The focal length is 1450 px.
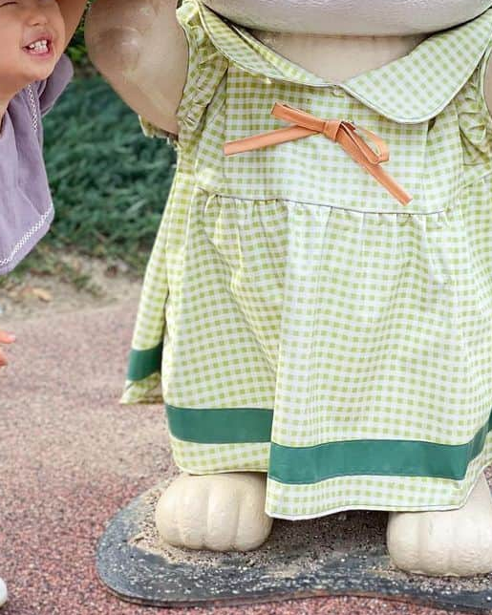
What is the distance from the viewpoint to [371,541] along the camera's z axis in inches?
114

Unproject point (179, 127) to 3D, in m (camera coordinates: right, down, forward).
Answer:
(-0.13, -0.34, 2.72)

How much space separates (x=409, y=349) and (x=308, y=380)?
0.20m

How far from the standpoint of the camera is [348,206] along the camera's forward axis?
8.56 feet

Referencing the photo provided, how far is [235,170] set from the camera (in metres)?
2.66

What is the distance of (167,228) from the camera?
2.80m

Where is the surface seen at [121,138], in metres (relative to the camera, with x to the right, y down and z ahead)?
(-0.46, -0.62, 5.28)

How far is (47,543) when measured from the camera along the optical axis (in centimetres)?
290

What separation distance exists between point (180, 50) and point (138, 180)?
264cm

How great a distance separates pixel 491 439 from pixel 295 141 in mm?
719

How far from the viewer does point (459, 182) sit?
2702mm

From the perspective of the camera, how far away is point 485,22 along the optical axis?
2.66m

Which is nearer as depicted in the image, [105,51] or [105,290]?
[105,51]

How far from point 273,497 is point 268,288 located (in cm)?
37

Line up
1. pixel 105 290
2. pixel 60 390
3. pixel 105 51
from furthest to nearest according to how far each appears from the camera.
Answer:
pixel 105 290, pixel 60 390, pixel 105 51

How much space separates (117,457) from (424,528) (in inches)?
35.6

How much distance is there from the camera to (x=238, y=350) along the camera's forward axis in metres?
2.75

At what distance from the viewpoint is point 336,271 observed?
2615mm

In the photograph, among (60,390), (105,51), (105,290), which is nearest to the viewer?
(105,51)

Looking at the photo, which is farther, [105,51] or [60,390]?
[60,390]

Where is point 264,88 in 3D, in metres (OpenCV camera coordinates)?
(0.03, -0.40, 2.65)

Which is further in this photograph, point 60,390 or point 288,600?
point 60,390

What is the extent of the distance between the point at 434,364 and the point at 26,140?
2.83 feet
